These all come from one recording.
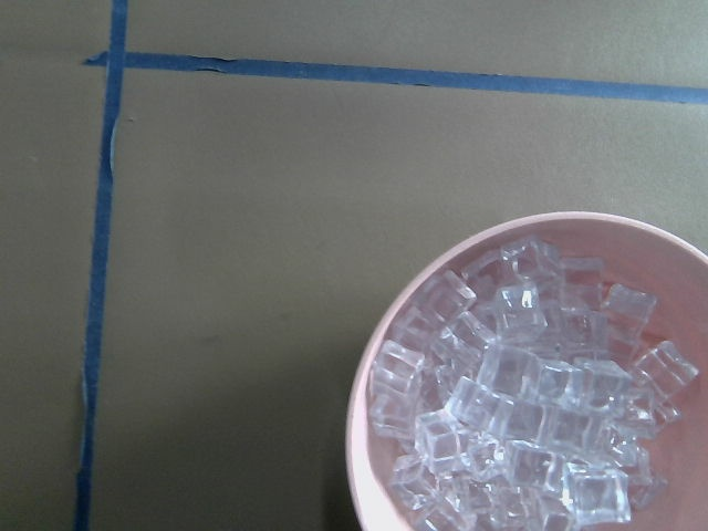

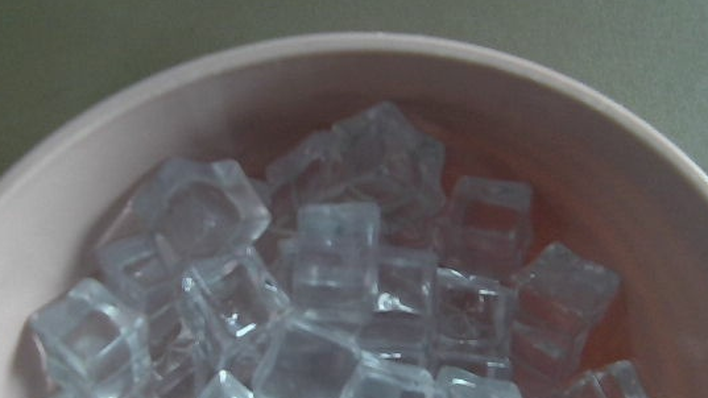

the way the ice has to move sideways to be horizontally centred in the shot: right.
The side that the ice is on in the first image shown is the right.
